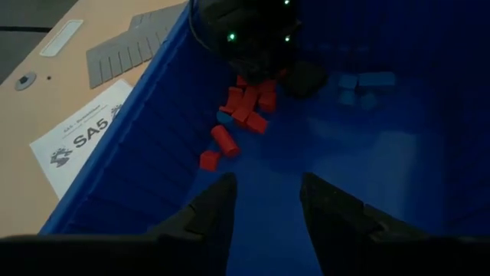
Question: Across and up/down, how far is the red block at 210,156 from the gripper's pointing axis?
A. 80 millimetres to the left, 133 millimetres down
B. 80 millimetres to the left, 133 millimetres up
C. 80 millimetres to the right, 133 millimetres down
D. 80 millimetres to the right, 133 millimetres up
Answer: A. 80 millimetres to the left, 133 millimetres down

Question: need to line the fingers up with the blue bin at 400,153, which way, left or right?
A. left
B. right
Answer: B. right

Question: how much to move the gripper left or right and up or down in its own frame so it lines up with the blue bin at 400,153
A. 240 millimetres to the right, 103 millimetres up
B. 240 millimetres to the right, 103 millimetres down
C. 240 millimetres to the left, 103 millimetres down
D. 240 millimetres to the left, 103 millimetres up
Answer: B. 240 millimetres to the right, 103 millimetres down

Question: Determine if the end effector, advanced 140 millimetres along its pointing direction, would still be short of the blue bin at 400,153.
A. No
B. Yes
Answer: B. Yes

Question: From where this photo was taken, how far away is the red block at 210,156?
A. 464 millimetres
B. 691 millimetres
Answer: A. 464 millimetres

